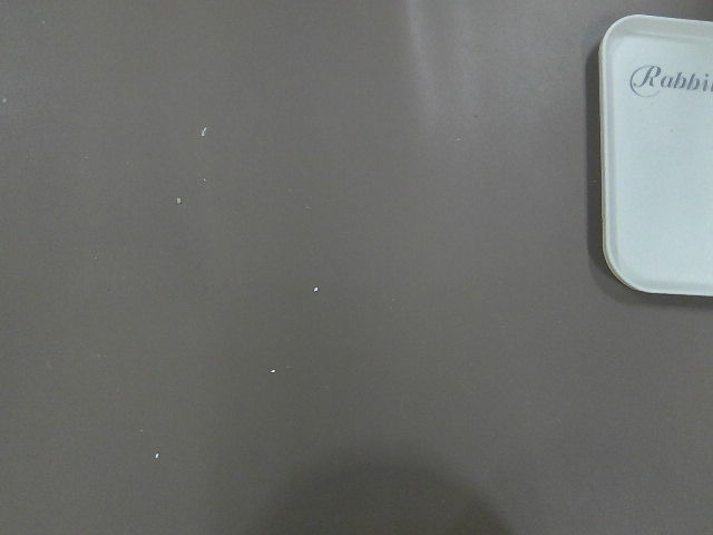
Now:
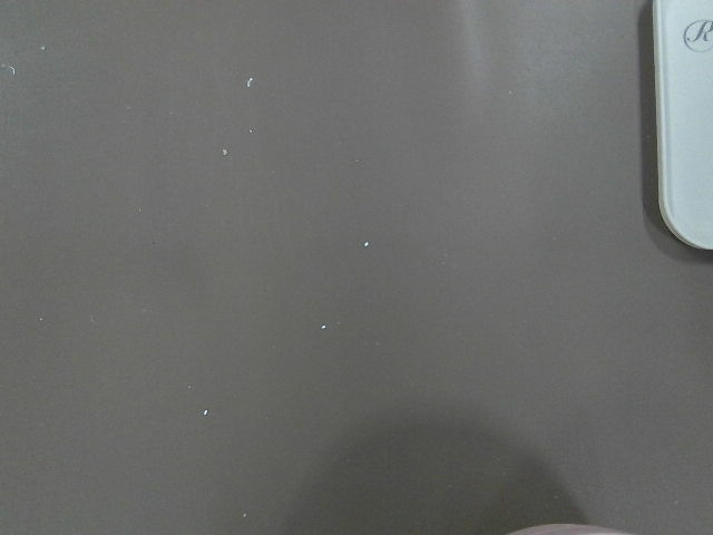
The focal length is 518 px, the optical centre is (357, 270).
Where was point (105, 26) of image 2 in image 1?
[64, 78]
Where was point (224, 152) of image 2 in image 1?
[178, 200]
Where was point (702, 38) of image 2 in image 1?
[648, 83]
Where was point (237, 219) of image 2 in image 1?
[190, 265]
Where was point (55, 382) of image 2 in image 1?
[11, 426]
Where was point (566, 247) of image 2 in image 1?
[511, 291]
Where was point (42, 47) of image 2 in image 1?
[4, 99]
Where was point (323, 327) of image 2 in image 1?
[273, 371]
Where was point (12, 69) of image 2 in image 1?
out of view
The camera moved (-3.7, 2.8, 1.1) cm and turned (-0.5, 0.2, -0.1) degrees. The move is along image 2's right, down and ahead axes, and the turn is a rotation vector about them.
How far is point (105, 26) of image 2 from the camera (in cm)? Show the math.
In image 1: (64, 78)
Lens distortion: small
Without the rotation = (64, 78) rotated by (0.5, -0.2, 0.1) degrees = (61, 72)
Disparity in y = 72 - 26 = 46 px
Pixels from centre = 72 - 270 = -198 px
Depth = (focal length · move down - pixels from centre · move ahead) / disparity = (518 · 2.8 - (-198) · 1.1) / 46 = (1450.4 - (-217.8)) / 46 = 1668.2 / 46 = 36.3 cm
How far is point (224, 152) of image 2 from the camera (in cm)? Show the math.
In image 1: (178, 200)
Lens distortion: small
Without the rotation = (178, 200) rotated by (0.5, -0.2, 0.1) degrees = (176, 195)
Disparity in x = 176 - 224 = -48 px
Pixels from centre = 176 - 357 = -181 px
Depth = (focal length · move right - pixels from centre · move ahead) / disparity = (518 · (-3.7) - (-181) · 1.1) / (-48) = (-1916.6 - (-199.1)) / (-48) = -1717.5 / (-48) = 35.8 cm
